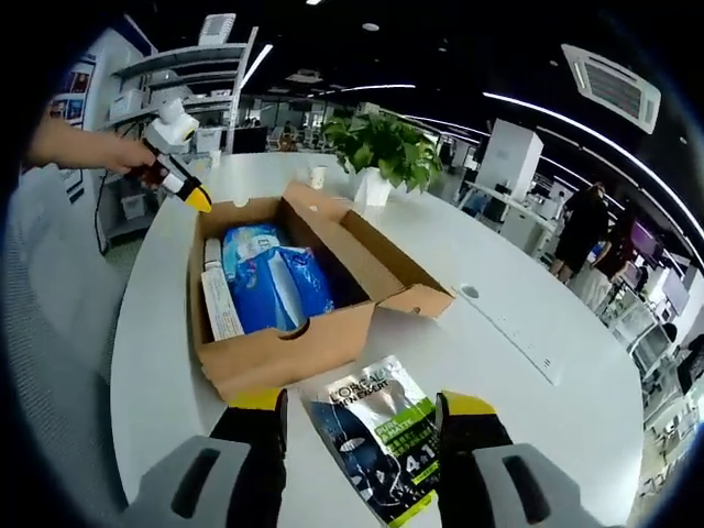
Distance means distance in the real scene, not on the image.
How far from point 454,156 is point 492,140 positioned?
130.5 cm

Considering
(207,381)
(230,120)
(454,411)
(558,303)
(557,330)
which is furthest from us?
(230,120)

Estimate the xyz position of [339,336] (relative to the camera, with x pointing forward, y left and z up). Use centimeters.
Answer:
(20.1, 1.8, -4.7)

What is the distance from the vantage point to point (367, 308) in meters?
0.20

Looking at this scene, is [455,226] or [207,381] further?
[455,226]

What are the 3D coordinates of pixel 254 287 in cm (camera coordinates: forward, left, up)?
(21.8, 10.6, -0.5)

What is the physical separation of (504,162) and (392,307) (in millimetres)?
5726

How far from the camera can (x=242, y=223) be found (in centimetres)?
36.2

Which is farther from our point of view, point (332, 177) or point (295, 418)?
point (332, 177)

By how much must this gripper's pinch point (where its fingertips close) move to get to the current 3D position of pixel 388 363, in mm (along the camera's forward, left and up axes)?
(132, -22, -39)

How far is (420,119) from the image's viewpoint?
5.18 m

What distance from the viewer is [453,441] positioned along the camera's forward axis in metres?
0.06

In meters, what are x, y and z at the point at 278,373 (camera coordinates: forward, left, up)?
(0.188, 0.073, -0.081)

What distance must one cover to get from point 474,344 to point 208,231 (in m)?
0.47

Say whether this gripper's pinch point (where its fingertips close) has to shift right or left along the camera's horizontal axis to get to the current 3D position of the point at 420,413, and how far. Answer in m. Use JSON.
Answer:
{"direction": "right", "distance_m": 0.052}

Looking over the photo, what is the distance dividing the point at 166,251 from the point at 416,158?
2.069 ft

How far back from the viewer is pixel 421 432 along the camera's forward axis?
19.1 centimetres

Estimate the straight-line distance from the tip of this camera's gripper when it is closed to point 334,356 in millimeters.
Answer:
102

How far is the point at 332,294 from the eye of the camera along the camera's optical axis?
0.25m

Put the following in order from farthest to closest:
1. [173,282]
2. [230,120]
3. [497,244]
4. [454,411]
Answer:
[230,120] → [497,244] → [173,282] → [454,411]

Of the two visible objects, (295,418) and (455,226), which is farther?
(455,226)

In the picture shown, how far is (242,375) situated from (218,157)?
47.67 inches

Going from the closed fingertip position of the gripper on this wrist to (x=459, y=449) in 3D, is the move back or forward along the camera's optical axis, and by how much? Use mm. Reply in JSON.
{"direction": "back", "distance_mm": 70}

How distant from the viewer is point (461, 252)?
583 millimetres

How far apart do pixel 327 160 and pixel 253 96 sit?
5786 millimetres

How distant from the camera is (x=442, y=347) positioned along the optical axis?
29.8 centimetres

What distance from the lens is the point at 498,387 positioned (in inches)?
9.93
